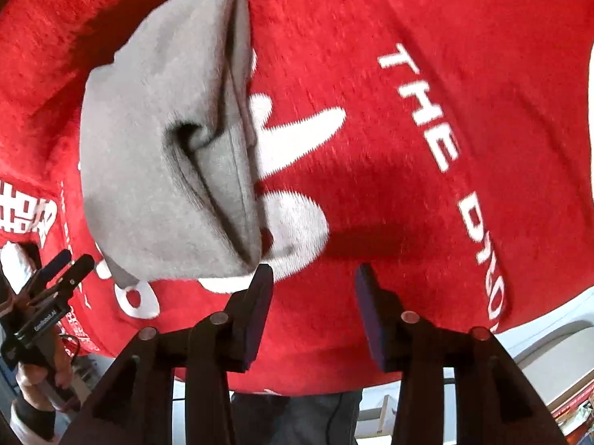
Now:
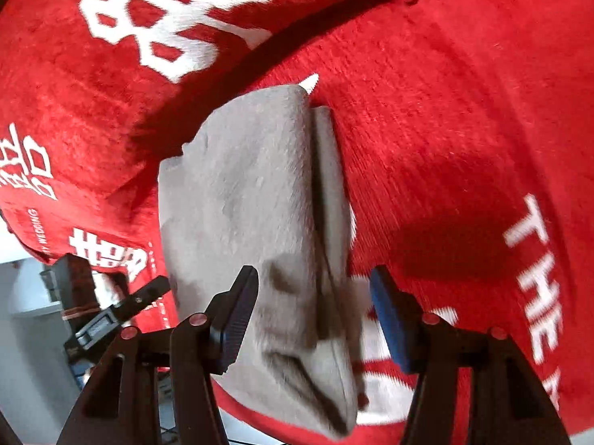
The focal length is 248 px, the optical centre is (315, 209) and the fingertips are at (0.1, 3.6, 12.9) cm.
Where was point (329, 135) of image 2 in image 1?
[245, 18]
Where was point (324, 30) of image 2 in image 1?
out of view
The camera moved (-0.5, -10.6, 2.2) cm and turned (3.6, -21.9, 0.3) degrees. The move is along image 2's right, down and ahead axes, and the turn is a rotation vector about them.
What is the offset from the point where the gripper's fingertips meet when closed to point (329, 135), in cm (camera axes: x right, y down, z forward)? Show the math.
Same point in image 1: (245, 18)
Lens distortion: too large to triangulate
Depth ≈ 14.7 cm
Right of the camera = (x − centre x) × depth / focal length = (329 − 315) × 14.7 / 248 = 0.8 cm
Down from the camera = (y − centre y) × depth / focal length = (135 − 209) × 14.7 / 248 = -4.4 cm
From the fingertips = (right, down, depth) − fingertips = (0.8, -4.4, 14.7) − (0.1, 3.6, 12.9) = (0.7, -8.0, 1.8) cm
Would closing now pinch that exact spot? no
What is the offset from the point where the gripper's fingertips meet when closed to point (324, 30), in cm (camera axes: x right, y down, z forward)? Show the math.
Same point in image 1: out of view, so can't triangulate
Depth ≈ 15.6 cm
Right of the camera ≈ 0.7 cm
Down from the camera ≈ -14.0 cm
From the fingertips = (right, down, depth) − fingertips = (0.7, -14.0, 15.6) − (0.1, 3.6, 12.9) = (0.6, -17.6, 2.7) cm
Would closing now pinch that exact spot? no
